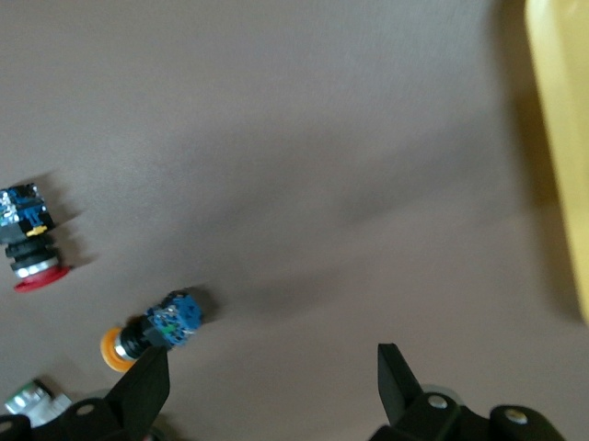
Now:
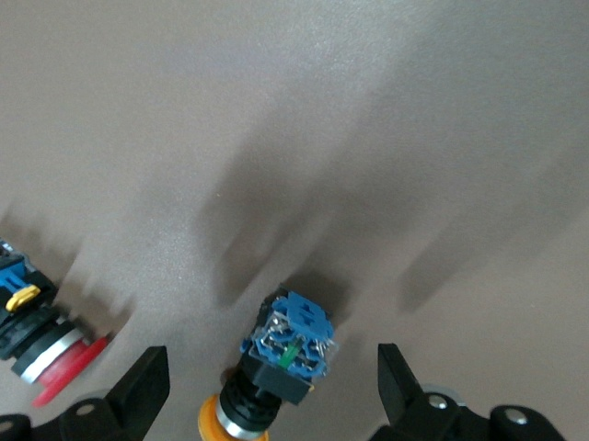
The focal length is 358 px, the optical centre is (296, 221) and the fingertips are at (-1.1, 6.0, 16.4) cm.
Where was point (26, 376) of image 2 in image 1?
[17, 273]
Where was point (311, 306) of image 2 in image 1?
[195, 307]
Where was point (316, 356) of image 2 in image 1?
[182, 335]
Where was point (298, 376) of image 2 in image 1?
[168, 340]
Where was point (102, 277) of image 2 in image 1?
[85, 235]
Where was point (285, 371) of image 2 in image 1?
[163, 335]
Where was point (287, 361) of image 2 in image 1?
[166, 331]
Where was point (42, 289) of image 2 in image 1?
[47, 227]
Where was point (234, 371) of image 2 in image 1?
[135, 320]
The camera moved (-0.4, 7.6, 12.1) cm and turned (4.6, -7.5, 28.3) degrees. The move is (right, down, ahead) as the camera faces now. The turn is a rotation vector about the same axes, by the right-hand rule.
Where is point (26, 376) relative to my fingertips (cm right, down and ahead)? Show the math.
Same point in image 1: (17, 273)
Lens distortion: small
Corrected for the turn = (17, 273) rotated by (-4.6, 7.5, -28.3) degrees = (137, 406)
Parallax in x = 137 - 26 = 111 px
Pixels from centre = 137 - 296 = -159 px
Depth = (focal length * move right - pixels from centre * move ahead) / parallax = (358 * (-0.4) - (-159) * 12.1) / 111 = (-143.2 - (-1923.9)) / 111 = 1780.7 / 111 = 16.0 cm
Right of the camera: about -12.3 cm
Down from the camera: about 7.0 cm
From the fingertips = (right, down, depth) - fingertips = (-12.3, 7.0, 16.0) - (-1.1, 6.0, 16.4) = (-11.2, 1.0, -0.4) cm
Would closing now pinch that exact spot? no
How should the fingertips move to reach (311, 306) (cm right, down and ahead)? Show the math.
Same point in image 1: (195, 307)
Lens distortion: small
Corrected for the turn = (195, 307) rotated by (-4.6, 7.5, -28.3) degrees = (300, 362)
Parallax in y = 362 - 306 = 56 px
Pixels from centre = 362 - 221 = 141 px
Depth = (focal length * move down - pixels from centre * move ahead) / parallax = (358 * 7.6 - 141 * 12.1) / 56 = (2720.8 - 1706.1) / 56 = 1014.7 / 56 = 18.1 cm
Right of the camera = (x - centre x) * depth / focal length = (311 - 296) * 18.1 / 358 = 0.8 cm
Down from the camera = (y - centre y) * depth / focal length = (306 - 221) * 18.1 / 358 = 4.3 cm
From the fingertips = (right, down, depth) - fingertips = (0.8, 4.3, 18.1) - (-1.1, 6.0, 16.4) = (1.9, -1.7, 1.7) cm
Would closing now pinch that exact spot? no
